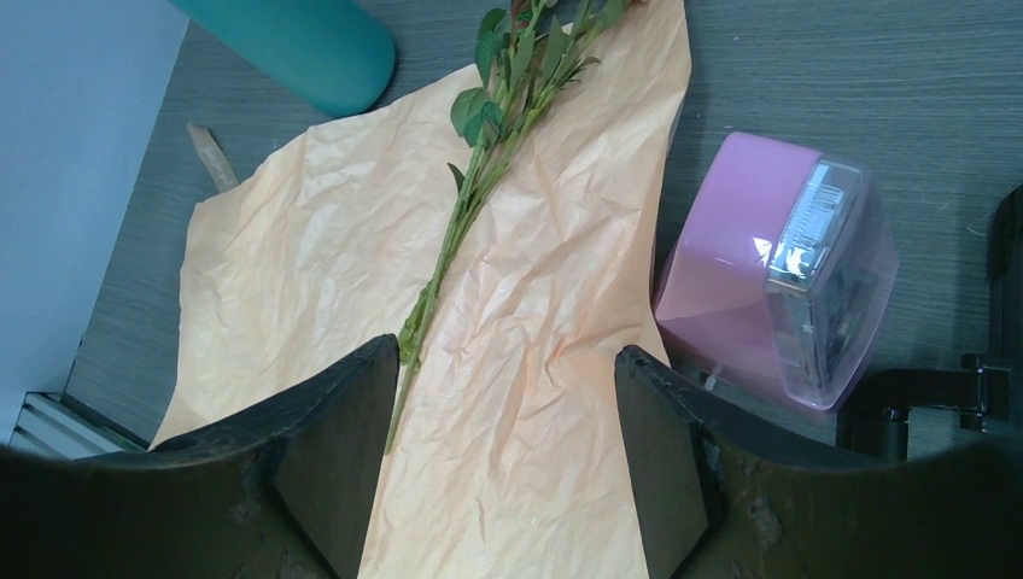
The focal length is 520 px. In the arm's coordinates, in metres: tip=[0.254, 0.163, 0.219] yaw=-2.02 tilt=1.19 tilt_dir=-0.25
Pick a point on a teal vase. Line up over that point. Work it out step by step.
Teal vase: at (314, 42)
Going straight down, the gripper lands at: (656, 394)
Error right in the image ≈ -0.230 m
Error up in the image ≈ 0.277 m
Image right, in the arm's axes = (cos(yaw), sin(yaw)) = (cos(-2.02), sin(-2.02)) = (-0.434, -0.901)
Image up, in the arm's axes = (-sin(yaw), cos(yaw)) = (0.901, -0.434)
Move = error right × image right + error up × image up = -0.230 × (-0.434, -0.901) + 0.277 × (0.901, -0.434) = (0.349, 0.087) m
New position = tip + move = (0.254, 0.163) + (0.349, 0.087) = (0.603, 0.250) m
Length of the move = √(0.349² + 0.087²) = 0.360 m
Lined up to begin with (within 0.02 m)? 0.360 ≥ 0.02, so no
